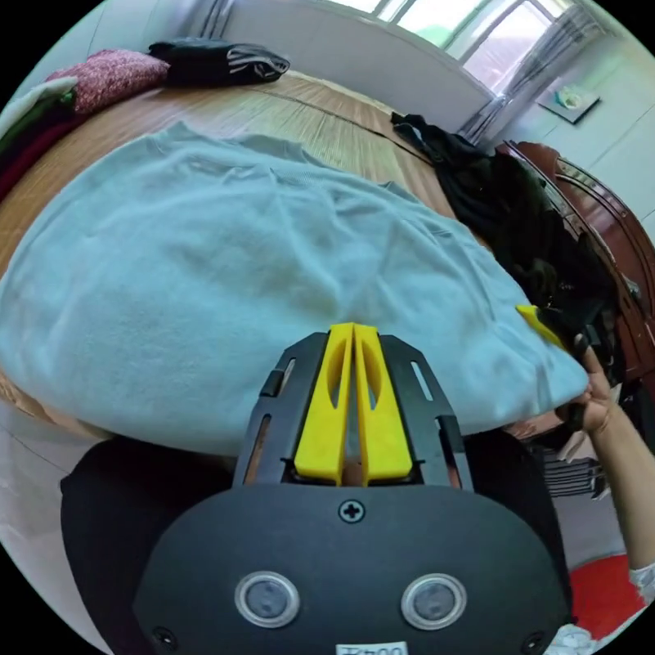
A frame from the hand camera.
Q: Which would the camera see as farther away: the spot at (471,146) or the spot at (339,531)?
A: The farther one is the spot at (471,146).
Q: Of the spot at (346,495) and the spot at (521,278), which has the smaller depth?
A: Going with the spot at (346,495).
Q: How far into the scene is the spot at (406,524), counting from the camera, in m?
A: Approximately 0.041 meters.
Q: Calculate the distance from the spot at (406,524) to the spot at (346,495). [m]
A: Roughly 0.017 meters.
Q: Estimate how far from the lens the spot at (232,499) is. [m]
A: 0.048 meters.
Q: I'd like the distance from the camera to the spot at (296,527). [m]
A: About 0.043 meters.
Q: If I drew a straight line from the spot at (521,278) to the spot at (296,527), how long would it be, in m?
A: 0.898 meters or so.
